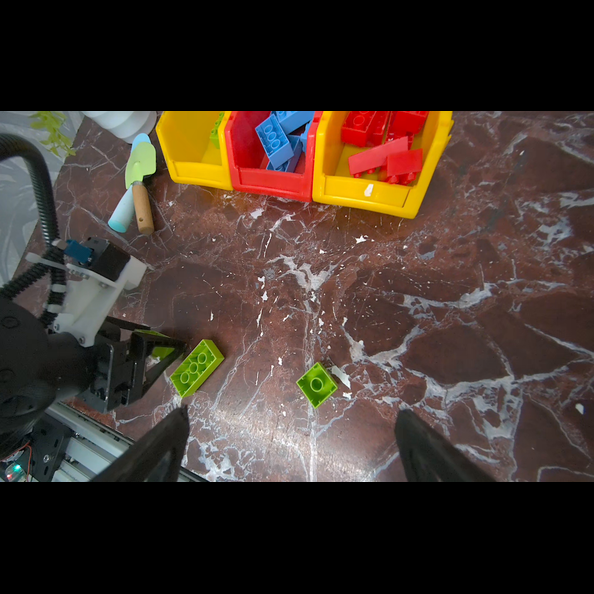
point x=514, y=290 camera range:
22.4 centimeters
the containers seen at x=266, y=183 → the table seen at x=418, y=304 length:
23.4 centimeters
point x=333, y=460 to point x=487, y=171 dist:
35.2 centimeters
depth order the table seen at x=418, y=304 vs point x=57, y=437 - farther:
point x=57, y=437
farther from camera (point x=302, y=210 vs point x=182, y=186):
point x=182, y=186
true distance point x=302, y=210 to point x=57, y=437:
48.6 centimeters
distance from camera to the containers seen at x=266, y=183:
28.1 centimeters
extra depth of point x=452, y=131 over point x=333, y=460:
5.3 centimeters
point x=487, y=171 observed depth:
25.6 centimeters
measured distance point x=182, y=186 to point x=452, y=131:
41.2 centimeters
